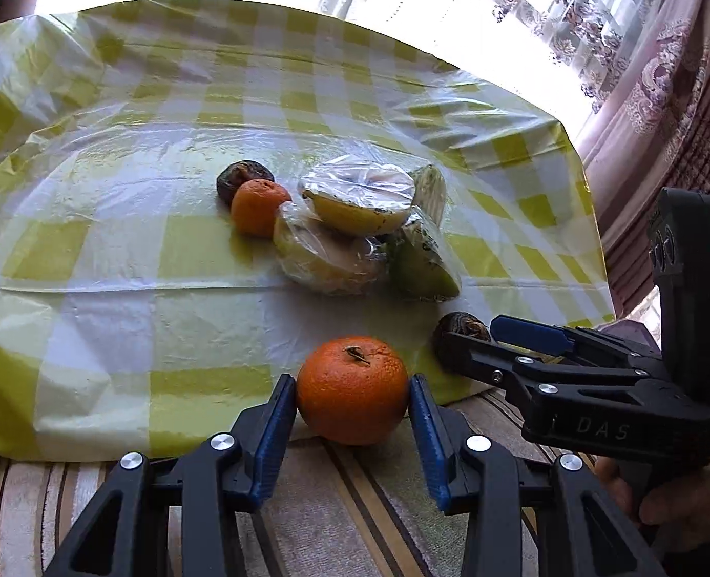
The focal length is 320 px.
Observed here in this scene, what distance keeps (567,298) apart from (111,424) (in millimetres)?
405

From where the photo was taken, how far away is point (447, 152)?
18.53 inches

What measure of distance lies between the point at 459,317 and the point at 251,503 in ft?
0.499

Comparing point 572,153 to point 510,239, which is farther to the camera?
point 572,153

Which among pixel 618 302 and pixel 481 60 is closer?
pixel 481 60

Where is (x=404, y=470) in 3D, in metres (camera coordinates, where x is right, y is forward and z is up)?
(0.022, 0.121, -0.079)

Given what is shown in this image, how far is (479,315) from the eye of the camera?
219 millimetres

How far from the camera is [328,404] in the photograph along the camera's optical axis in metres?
0.106

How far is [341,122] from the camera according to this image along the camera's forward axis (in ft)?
1.357

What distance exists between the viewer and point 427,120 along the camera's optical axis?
0.488m

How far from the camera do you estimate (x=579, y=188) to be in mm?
402

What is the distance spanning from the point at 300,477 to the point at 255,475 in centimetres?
5.1

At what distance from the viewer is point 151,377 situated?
0.114 metres

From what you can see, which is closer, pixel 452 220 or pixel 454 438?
pixel 454 438

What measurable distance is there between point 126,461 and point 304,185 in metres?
0.143

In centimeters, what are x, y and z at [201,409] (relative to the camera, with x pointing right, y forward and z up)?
(-6.5, 11.5, -5.0)

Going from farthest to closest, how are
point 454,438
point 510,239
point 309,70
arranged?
point 309,70
point 510,239
point 454,438

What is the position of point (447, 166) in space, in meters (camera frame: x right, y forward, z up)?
(0.138, 0.435, 0.183)

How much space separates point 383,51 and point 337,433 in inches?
26.66

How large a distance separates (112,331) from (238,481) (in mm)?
108

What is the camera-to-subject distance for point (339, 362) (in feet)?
0.376

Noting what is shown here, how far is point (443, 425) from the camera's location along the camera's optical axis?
8.5 cm

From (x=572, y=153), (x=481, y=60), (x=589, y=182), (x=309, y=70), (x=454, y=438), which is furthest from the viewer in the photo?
(x=589, y=182)
